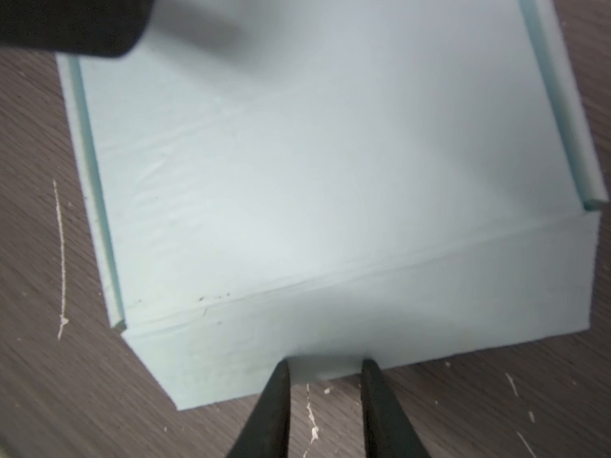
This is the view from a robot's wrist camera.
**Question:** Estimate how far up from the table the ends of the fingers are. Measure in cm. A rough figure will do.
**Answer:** About 3 centimetres

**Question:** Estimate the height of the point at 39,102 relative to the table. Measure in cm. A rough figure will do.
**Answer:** About 0 centimetres

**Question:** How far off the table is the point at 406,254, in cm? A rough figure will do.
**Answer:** About 4 centimetres

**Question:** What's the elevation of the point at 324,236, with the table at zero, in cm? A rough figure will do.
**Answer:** About 4 centimetres

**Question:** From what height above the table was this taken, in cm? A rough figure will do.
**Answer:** About 12 centimetres

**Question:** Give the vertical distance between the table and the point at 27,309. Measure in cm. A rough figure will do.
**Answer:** About 0 centimetres

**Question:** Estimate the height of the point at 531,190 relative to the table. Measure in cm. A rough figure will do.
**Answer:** About 4 centimetres

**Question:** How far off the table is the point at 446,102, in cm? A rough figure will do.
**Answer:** About 4 centimetres

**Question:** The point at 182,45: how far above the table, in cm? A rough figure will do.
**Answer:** About 4 centimetres

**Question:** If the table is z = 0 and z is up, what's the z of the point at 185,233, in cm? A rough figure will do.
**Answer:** About 4 centimetres

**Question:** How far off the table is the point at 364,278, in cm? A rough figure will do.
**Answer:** About 4 centimetres

